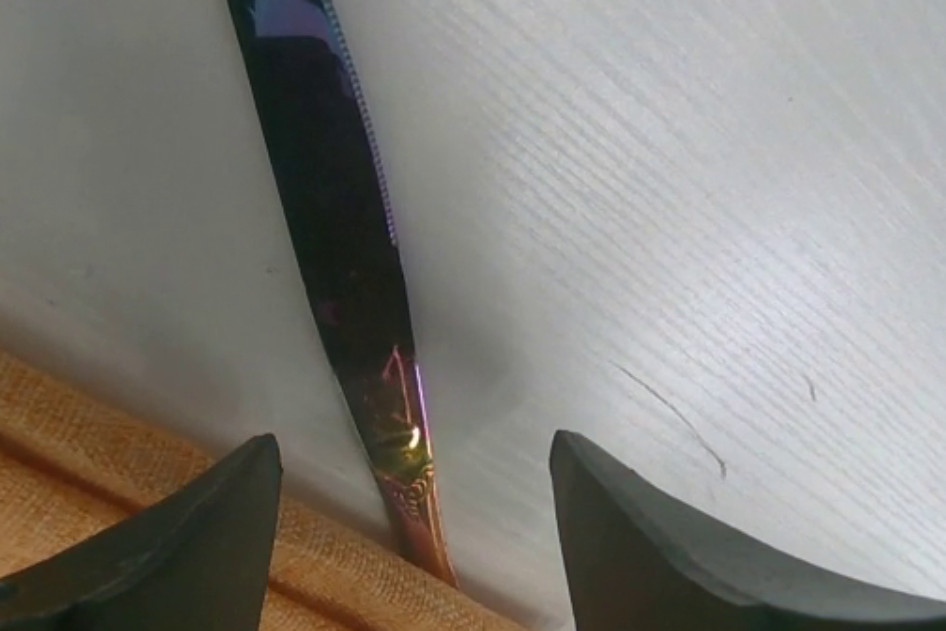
The iridescent knife at [316, 128] sits 6.8 cm from the gripper's fingertips.
